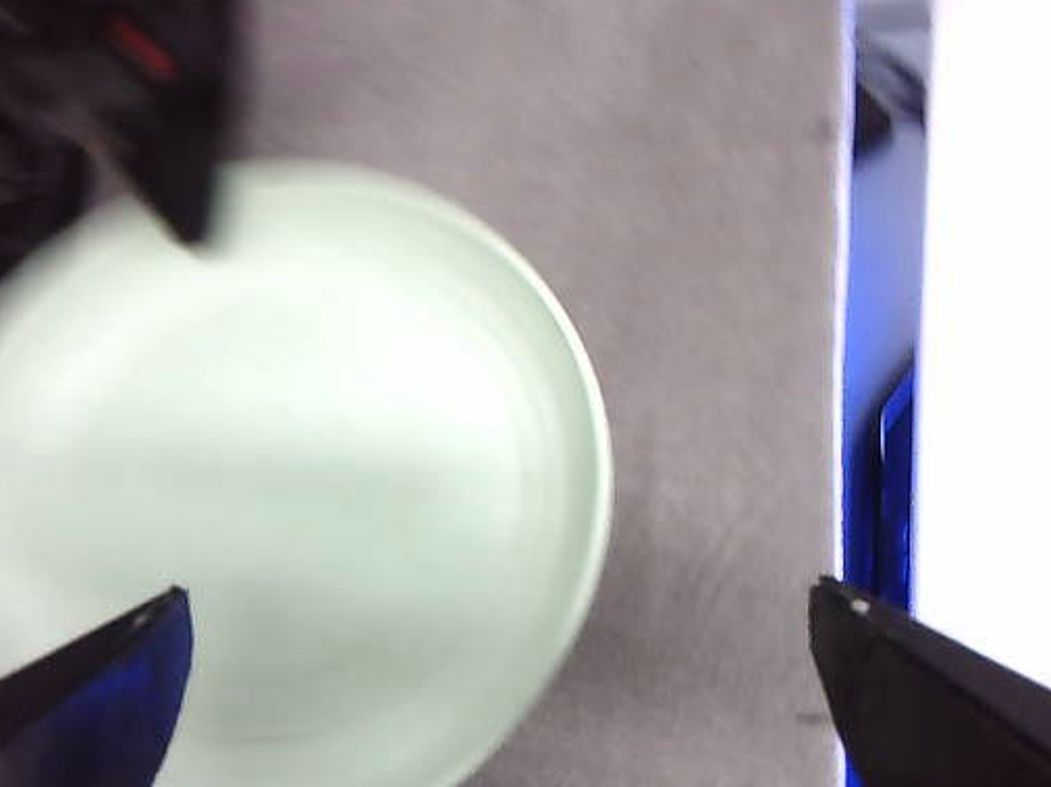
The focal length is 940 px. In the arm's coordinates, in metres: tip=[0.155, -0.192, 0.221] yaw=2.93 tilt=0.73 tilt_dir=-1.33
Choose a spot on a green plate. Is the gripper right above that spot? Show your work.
Green plate: at (325, 422)
Spot straight below the gripper: (732, 661)
Offset right in the image: about -0.117 m
Offset up in the image: about 0.078 m
Image right, in the arm's axes = (cos(yaw), sin(yaw)) = (cos(2.93), sin(2.93)) = (-0.978, 0.210)
Image up, in the arm's axes = (-sin(yaw), cos(yaw)) = (-0.210, -0.978)
Move = offset right * image right + offset up * image up = -0.117 * (-0.978, 0.210) + 0.078 * (-0.210, -0.978) = (0.098, -0.101) m
Target = tip + move = (0.155, -0.192) + (0.098, -0.101) = (0.253, -0.293) m
Distance to move = sqrt(0.098^2 + (-0.101)^2) = 0.141 m
Lined up (within 0.02 m)? 0.141 >= 0.02, so no
